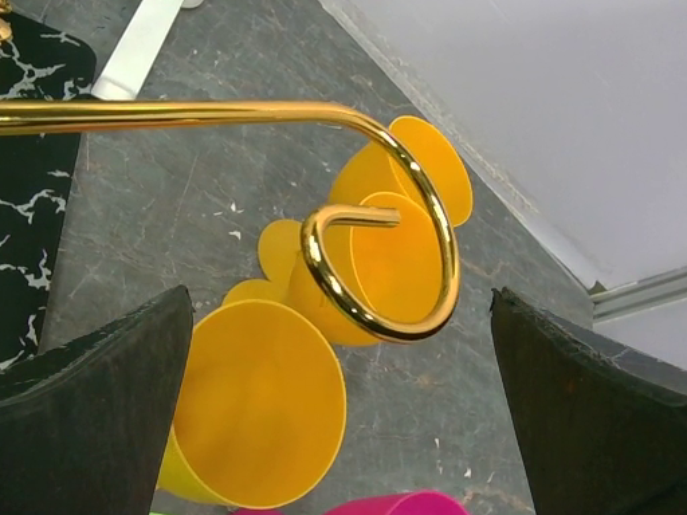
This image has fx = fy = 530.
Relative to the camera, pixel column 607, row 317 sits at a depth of 82 centimeters.
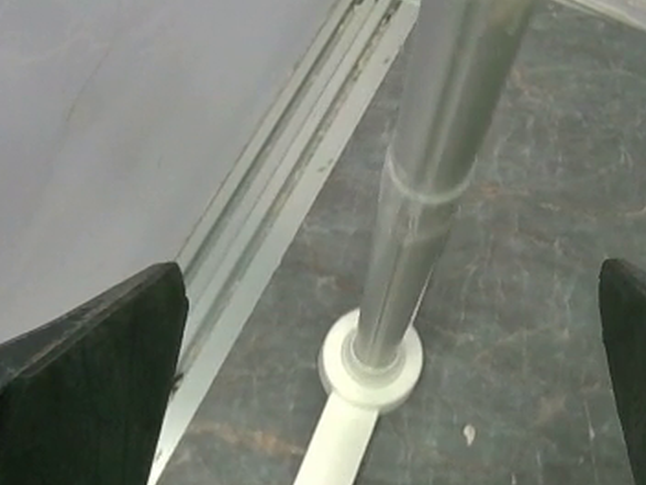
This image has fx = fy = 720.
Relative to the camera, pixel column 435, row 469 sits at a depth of 41 centimeters.
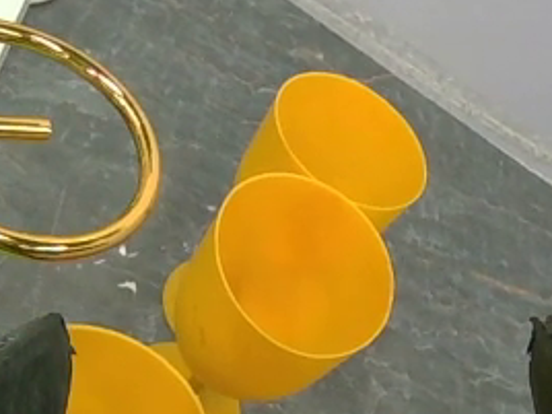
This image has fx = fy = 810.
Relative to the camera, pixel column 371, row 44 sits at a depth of 72 centimeters.
